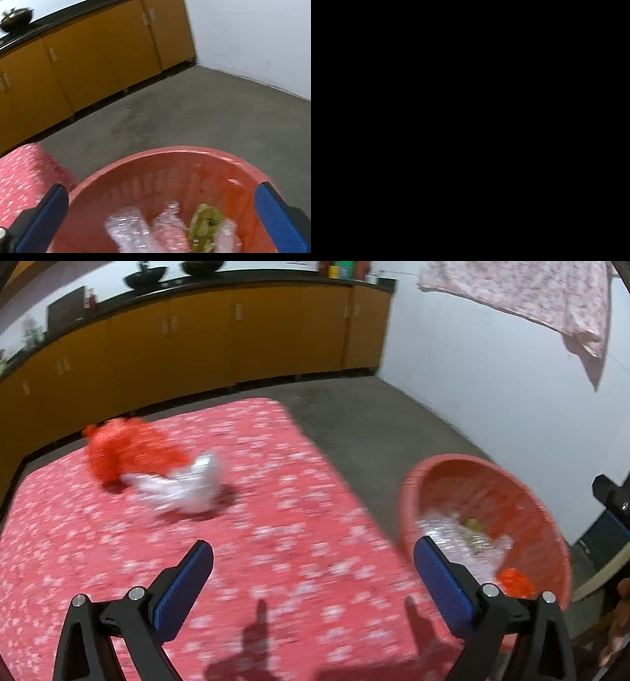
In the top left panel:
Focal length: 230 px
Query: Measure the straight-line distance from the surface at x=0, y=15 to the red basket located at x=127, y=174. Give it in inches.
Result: Estimated: 81 inches.
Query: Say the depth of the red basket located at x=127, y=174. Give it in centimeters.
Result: Somewhere near 33 centimeters.
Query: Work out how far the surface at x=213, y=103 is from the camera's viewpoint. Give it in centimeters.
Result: I'd say 137 centimeters.
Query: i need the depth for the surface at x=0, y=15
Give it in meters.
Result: Roughly 1.47 meters.
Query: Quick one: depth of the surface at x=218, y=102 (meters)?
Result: It's roughly 1.36 meters from the lens.
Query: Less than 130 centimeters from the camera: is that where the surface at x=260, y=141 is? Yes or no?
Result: yes
